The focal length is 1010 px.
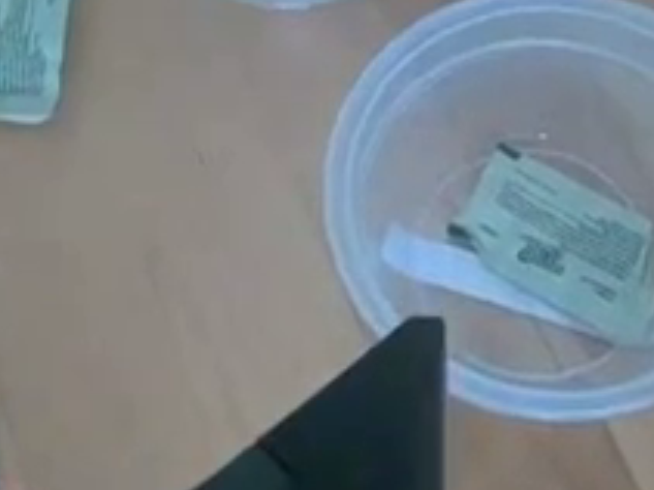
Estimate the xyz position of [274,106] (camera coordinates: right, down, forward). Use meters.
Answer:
(-0.014, -0.040, 0.294)

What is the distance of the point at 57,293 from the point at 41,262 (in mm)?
10

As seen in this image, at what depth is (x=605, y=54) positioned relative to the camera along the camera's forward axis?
0.803 feet

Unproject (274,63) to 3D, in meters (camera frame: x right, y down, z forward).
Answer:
(-0.014, -0.054, 0.299)

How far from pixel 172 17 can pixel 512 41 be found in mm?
112

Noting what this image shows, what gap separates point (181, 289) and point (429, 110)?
0.271ft

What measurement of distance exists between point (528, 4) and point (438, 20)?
0.075 ft

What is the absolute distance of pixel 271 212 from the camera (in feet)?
0.92

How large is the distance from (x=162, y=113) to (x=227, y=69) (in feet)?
0.07

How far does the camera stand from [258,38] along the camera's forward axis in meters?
0.30

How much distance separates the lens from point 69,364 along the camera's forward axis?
271 mm

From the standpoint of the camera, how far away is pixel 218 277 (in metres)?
0.28

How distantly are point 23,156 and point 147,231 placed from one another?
44mm

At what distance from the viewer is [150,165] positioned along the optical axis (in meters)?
0.29

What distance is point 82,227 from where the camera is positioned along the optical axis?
0.28 meters

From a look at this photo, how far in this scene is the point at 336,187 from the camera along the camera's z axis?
230mm

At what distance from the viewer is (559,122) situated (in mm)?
276

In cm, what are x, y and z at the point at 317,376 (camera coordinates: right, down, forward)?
(-0.1, 3.4, 26.3)
